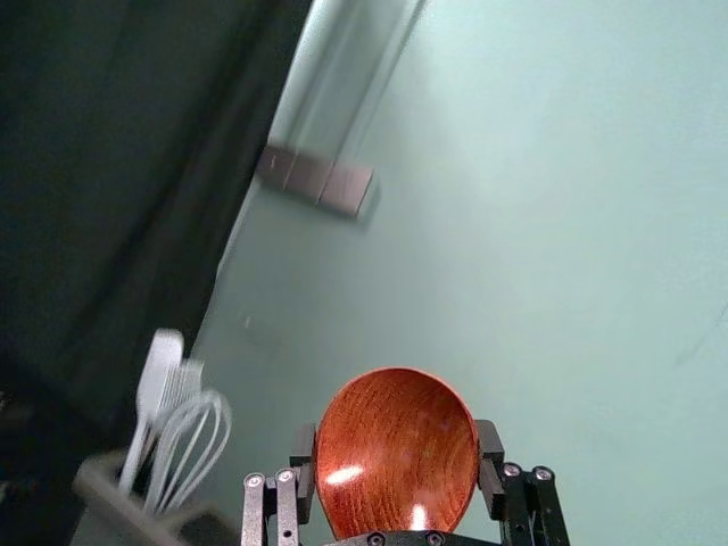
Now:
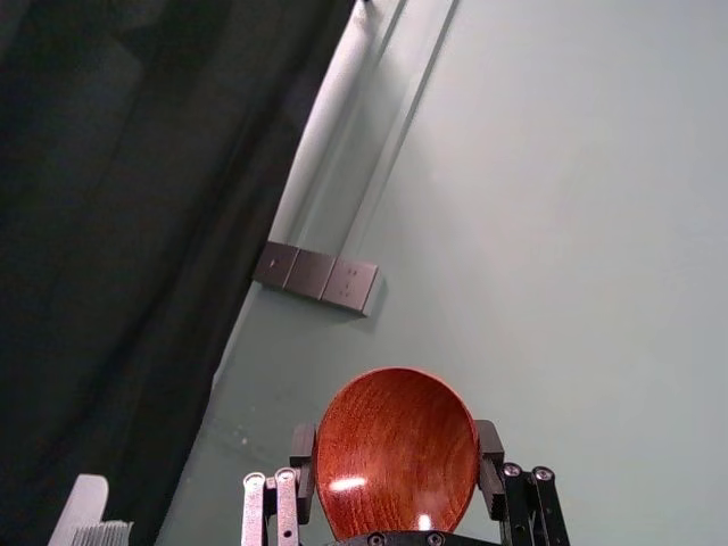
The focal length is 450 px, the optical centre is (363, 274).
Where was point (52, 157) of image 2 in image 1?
[57, 47]
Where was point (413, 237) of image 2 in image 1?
[408, 145]
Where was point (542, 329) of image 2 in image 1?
[516, 238]
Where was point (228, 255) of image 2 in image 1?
[229, 153]
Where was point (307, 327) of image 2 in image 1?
[305, 225]
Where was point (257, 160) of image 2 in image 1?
[258, 57]
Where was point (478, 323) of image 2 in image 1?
[461, 230]
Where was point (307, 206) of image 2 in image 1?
[306, 107]
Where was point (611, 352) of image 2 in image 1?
[572, 261]
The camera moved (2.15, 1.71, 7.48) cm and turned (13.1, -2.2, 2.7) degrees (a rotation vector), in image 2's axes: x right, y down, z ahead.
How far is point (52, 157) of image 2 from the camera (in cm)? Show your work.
Same point in image 1: (57, 47)
Lens distortion: small
With the camera's turn undone = (57, 47) rotated by (-13.1, 2.2, -2.7) degrees = (97, 181)
Shift in x = 97 - 52 = 45 px
Pixels from centre = 97 - 363 = -266 px
Depth = (focal length * move right - pixels from centre * move ahead) / shift = (450 * 2.15 - (-266) * 7.48) / 45 = (967.5 - (-1989.68)) / 45 = 2957.18 / 45 = 65.7 cm
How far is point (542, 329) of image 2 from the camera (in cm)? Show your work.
Same point in image 1: (516, 238)
Lens distortion: small
With the camera's turn undone = (516, 238) rotated by (-13.1, 2.2, -2.7) degrees = (537, 334)
Shift in x = 537 - 542 = -5 px, too small to triangulate
Depth by eye: about 68.4 cm
